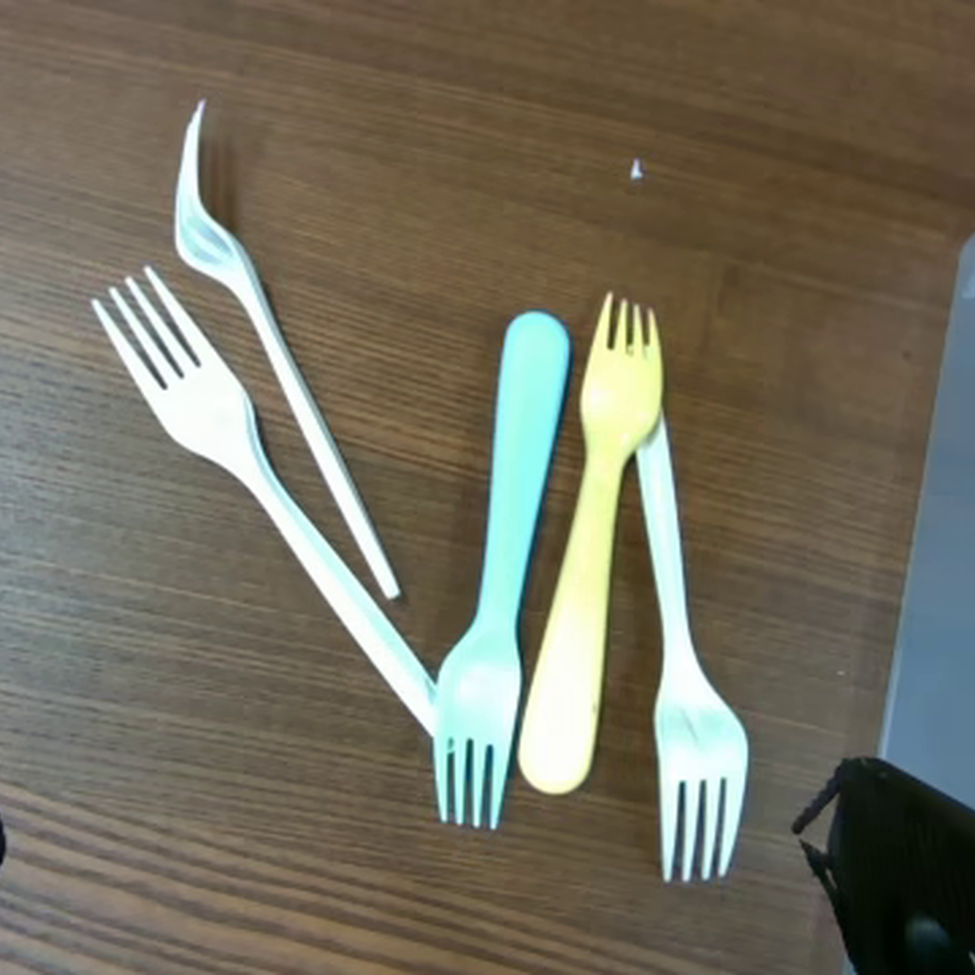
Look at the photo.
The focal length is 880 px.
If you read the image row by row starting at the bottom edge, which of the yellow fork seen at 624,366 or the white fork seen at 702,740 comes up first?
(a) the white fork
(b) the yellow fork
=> a
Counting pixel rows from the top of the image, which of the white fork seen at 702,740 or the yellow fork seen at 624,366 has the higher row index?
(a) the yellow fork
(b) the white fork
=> b
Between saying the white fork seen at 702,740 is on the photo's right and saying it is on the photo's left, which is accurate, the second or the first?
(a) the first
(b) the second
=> a
